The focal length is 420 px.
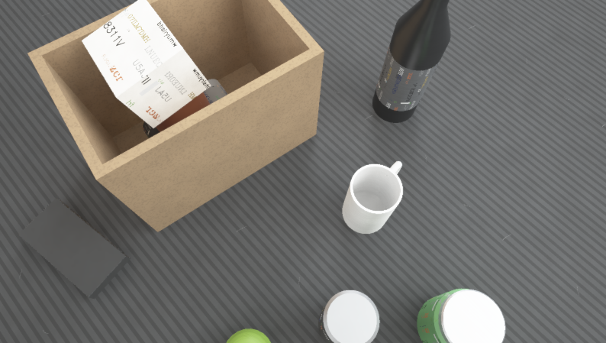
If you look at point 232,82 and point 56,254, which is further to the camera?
point 232,82

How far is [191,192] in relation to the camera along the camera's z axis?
615 mm

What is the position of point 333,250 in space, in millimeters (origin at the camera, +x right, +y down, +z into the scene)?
(47, 120, 647)

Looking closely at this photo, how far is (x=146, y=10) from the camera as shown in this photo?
0.508m

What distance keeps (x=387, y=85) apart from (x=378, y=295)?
316 millimetres

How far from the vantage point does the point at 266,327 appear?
1.979 ft

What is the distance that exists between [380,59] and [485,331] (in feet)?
1.611

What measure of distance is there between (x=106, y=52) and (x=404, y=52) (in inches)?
14.86

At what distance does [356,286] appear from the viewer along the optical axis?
0.627 metres

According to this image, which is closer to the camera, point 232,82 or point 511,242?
point 511,242

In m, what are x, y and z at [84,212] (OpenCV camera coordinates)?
(-0.342, 0.065, 0.663)

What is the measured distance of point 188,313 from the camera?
1.997 ft

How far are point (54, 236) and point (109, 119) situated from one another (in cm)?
19.4

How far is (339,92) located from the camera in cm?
75.6

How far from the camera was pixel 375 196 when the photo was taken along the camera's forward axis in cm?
67.7

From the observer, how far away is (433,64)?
590 millimetres

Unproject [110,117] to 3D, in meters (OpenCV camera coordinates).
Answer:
(-0.305, -0.086, 0.668)

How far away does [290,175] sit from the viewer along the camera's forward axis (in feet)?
2.274

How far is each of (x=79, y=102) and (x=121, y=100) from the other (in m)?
0.145

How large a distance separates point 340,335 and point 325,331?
0.064 feet
